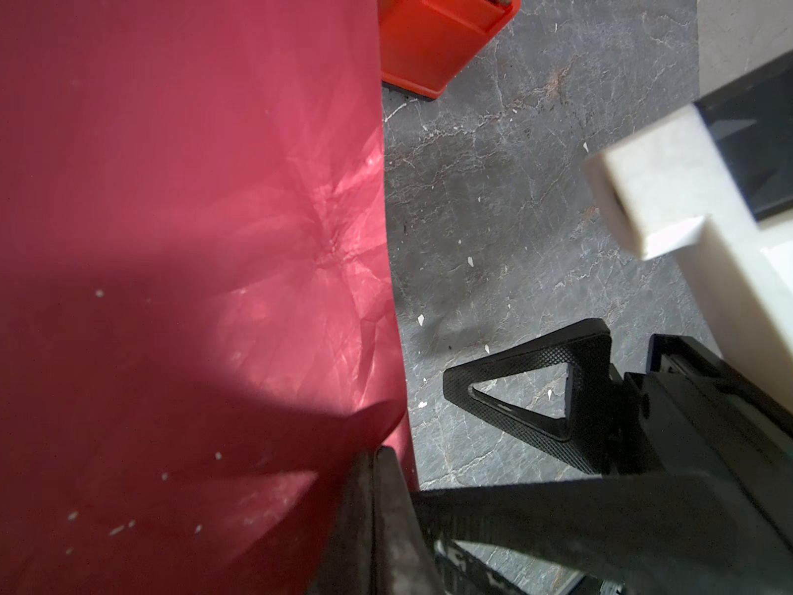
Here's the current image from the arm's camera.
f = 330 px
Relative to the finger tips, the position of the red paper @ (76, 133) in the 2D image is higher.
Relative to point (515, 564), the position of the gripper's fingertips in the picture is higher.
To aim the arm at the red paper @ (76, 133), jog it 0.049 m left and 0.084 m up.
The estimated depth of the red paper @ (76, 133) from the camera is 0.056 m.
